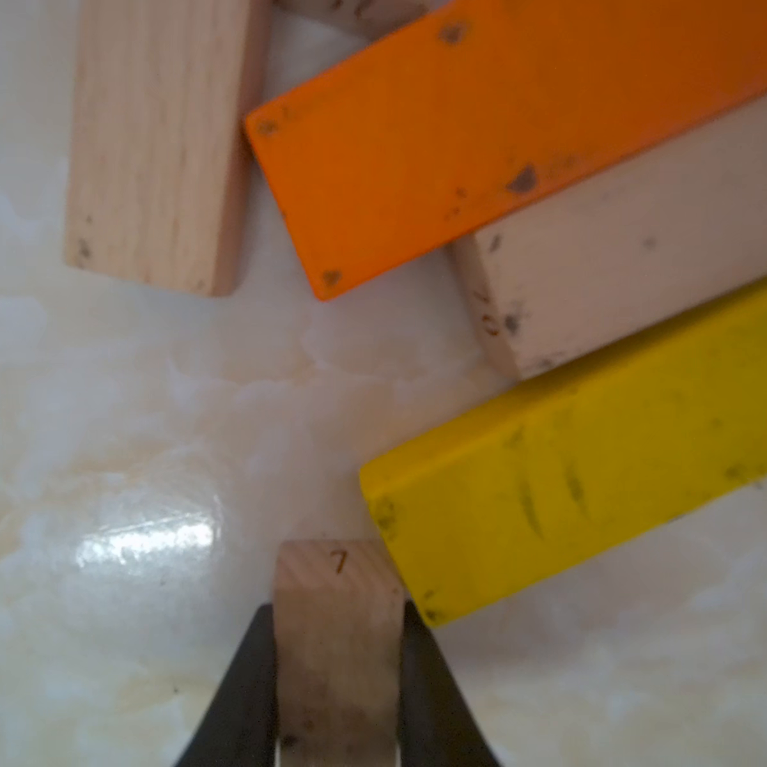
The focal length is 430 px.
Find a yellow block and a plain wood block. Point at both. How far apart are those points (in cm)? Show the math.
Yellow block: pixel (650, 432), depth ≈ 7.3 cm
Plain wood block: pixel (339, 571), depth ≈ 8.4 cm
Gap in the image plane ≈ 5.9 cm
Depth gap = 8.4 - 7.3 = 1.1 cm
Total distance = √(gap in the image plane² + depth gap²) = √(5.9² + 1.1²) = 6.0 cm
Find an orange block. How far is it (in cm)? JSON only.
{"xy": [516, 119], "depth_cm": 6.4}
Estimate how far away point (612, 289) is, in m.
0.070
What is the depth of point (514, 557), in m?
0.078
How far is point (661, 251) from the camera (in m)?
0.069
